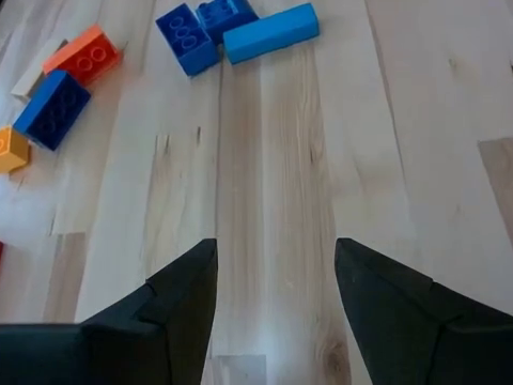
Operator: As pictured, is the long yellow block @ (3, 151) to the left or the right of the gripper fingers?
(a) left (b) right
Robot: a
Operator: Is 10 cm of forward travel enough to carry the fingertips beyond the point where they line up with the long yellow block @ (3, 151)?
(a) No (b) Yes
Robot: a
